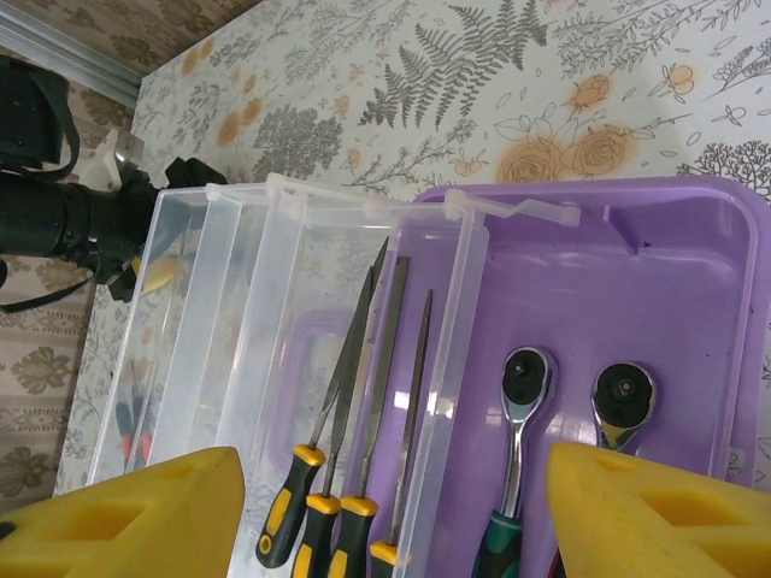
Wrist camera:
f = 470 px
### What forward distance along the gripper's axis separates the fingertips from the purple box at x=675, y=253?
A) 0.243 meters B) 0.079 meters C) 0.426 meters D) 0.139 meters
D

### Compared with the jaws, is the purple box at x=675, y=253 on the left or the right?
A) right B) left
A

